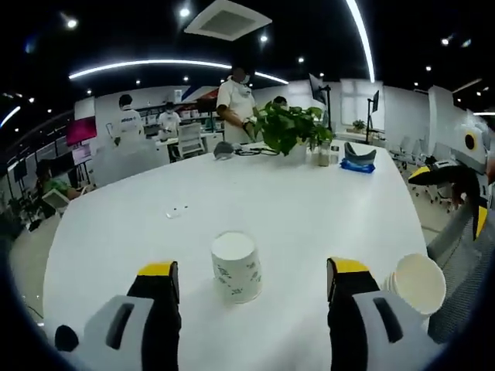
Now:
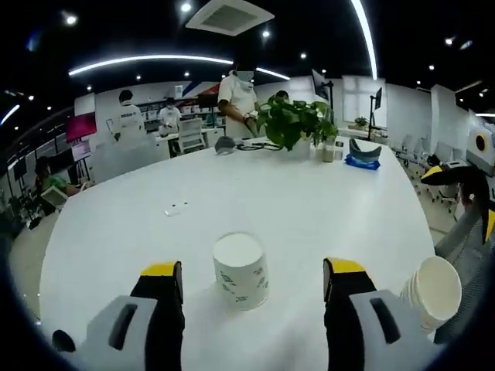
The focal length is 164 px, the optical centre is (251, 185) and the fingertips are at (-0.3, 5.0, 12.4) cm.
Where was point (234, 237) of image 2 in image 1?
[230, 235]
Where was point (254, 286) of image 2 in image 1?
[248, 279]
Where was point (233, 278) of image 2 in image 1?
[229, 271]
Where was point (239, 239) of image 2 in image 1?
[235, 236]
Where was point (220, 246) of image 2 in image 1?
[218, 243]
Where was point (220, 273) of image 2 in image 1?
[217, 267]
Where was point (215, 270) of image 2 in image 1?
[213, 265]
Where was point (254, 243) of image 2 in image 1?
[248, 240]
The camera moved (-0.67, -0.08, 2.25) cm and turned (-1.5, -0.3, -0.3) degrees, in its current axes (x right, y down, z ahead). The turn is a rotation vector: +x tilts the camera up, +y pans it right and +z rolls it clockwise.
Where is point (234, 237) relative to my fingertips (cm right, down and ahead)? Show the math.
Match in image 1: (230, 235)
Lens distortion: small
With the camera's turn undone = (230, 235) rotated by (1.5, 0.3, 0.3) degrees = (231, 230)
Shift in y = 230 - 237 = -7 px, too small to triangulate
Depth by eye ≈ 17.3 cm
Right of the camera ≈ -1.8 cm
Down from the camera ≈ 5.7 cm
Offset = (right, down, depth) - fingertips = (-1.8, 5.7, 17.3) - (-0.3, 5.0, 12.4) = (-1.5, 0.7, 4.9) cm
Between the fingers? no
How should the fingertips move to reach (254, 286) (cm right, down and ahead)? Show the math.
Match in image 1: (248, 279)
Lens distortion: too large to triangulate
Depth by eye ≈ 14.9 cm
Right of the camera ≈ 0.4 cm
Down from the camera ≈ 10.6 cm
Offset = (right, down, depth) - fingertips = (0.4, 10.6, 14.9) - (-0.3, 5.0, 12.4) = (0.7, 5.6, 2.5) cm
Between the fingers? no
